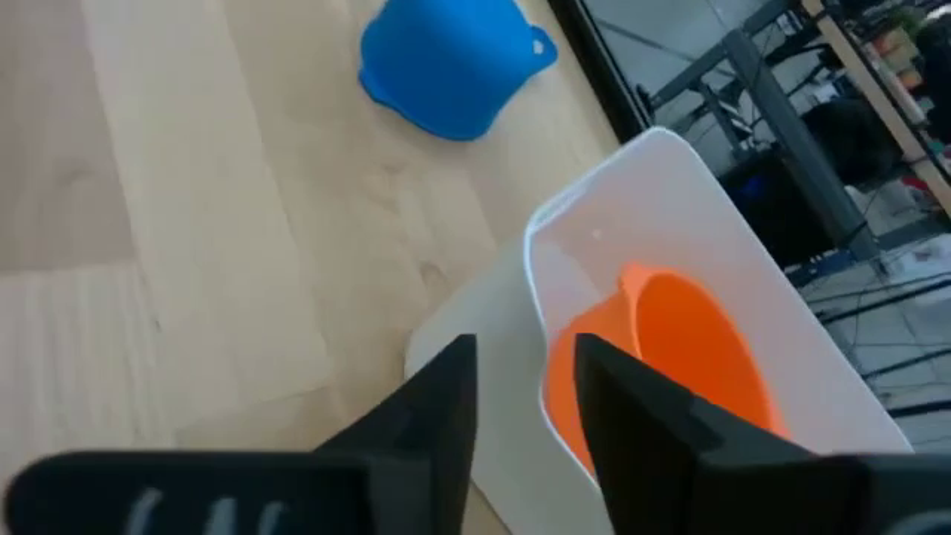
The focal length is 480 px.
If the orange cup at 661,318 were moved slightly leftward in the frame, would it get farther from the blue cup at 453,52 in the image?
no
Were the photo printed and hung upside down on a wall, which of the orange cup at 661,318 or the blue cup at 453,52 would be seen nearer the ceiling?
the orange cup
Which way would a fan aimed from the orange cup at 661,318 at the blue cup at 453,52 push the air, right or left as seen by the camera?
left
